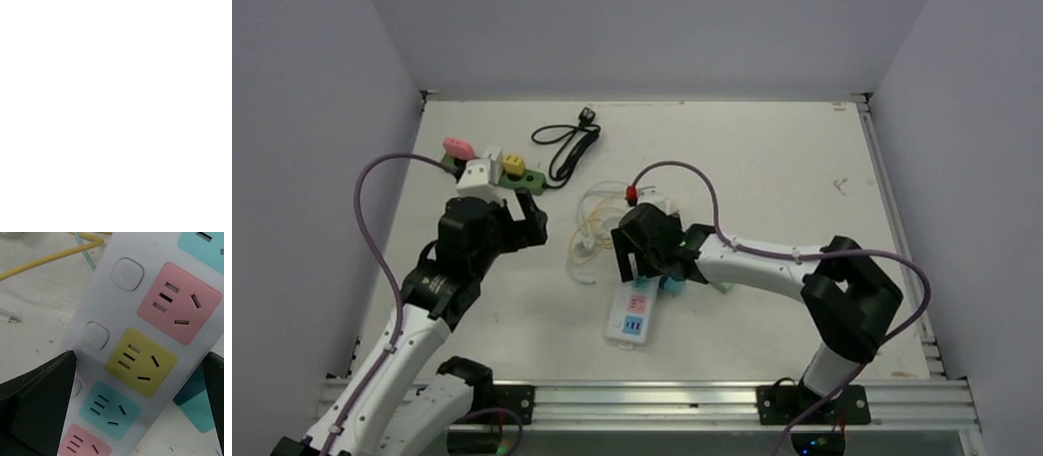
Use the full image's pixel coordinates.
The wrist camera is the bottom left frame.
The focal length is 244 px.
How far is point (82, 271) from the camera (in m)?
0.186
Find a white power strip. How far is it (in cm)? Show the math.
Position in the image: (124, 276)
Endpoints: (103, 257), (215, 342)
Span in pixels = √((215 − 103)² + (342 − 257)²) = 141 px
Actual span ≈ 7.4 cm
Distance = focal length × actual span ÷ span in pixels = 244 × 7.4 ÷ 141 = 12.8 cm
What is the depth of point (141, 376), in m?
0.144
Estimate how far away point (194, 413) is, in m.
0.177
